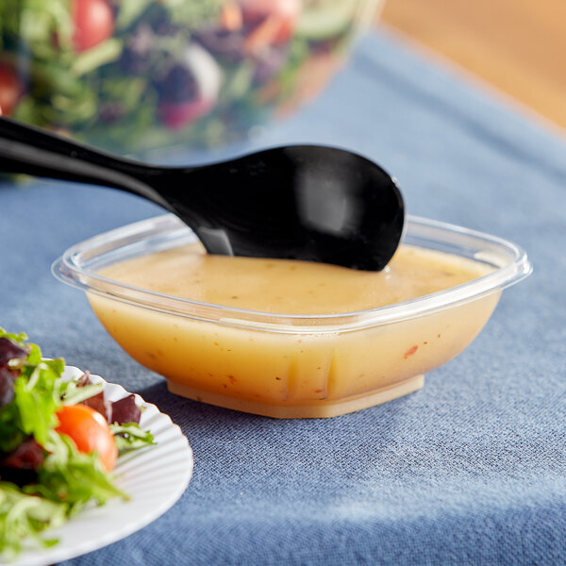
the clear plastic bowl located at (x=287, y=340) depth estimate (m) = 0.51
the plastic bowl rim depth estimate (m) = 0.50
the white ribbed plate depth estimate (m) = 0.45
